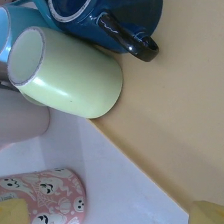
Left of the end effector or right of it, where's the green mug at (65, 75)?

To reach the green mug at (65, 75), the hand has to go left.

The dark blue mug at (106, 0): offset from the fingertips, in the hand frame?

For the jaws to reach the dark blue mug at (106, 0), they need to travel 2 mm to the left, 71 mm up and 164 mm forward.

